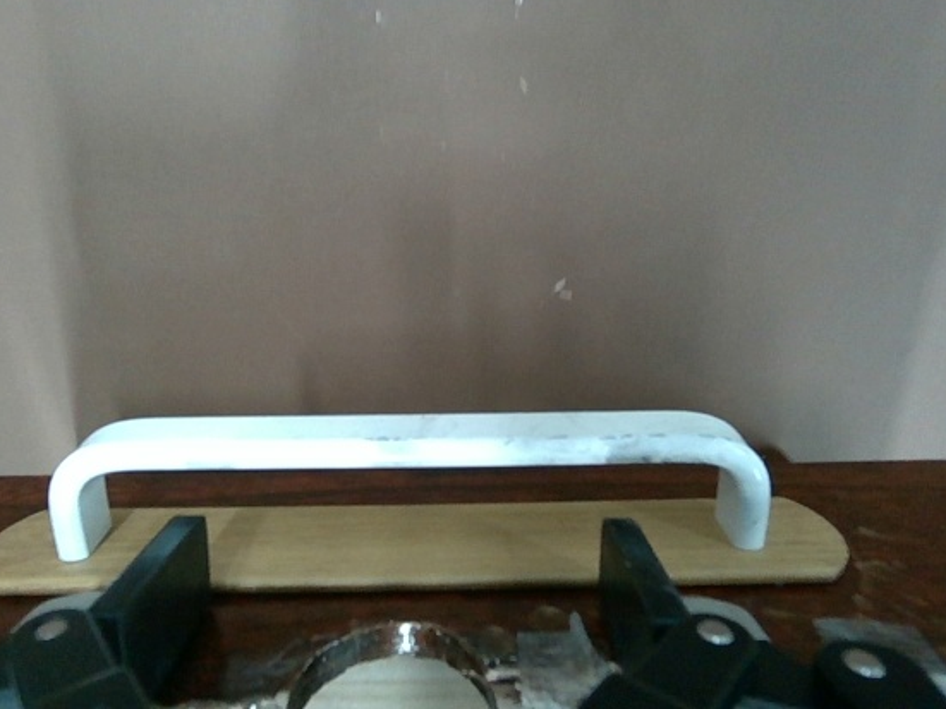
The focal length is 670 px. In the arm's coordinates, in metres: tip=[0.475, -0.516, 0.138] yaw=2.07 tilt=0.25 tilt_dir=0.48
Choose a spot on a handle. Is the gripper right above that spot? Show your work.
Handle: at (529, 438)
Where the gripper would land: (423, 332)
Error right in the image ≈ 0.032 m
Error up in the image ≈ 0.026 m, after correcting for the viewing angle (in raw pixels, the point is below the landing spot)
Image right, in the arm's axes = (cos(yaw), sin(yaw)) = (cos(2.07), sin(2.07)) = (-0.479, 0.878)
Image up, in the arm's axes = (-sin(yaw), cos(yaw)) = (-0.878, -0.479)
Move = error right × image right + error up × image up = 0.032 × (-0.479, 0.878) + 0.026 × (-0.878, -0.479) = (-0.038, 0.016) m
New position = tip + move = (0.475, -0.516) + (-0.038, 0.016) = (0.437, -0.500) m
Distance to move = √((-0.038)² + 0.016²) = 0.041 m
Lined up (within 0.02 m)? 0.041 ≥ 0.02, so no
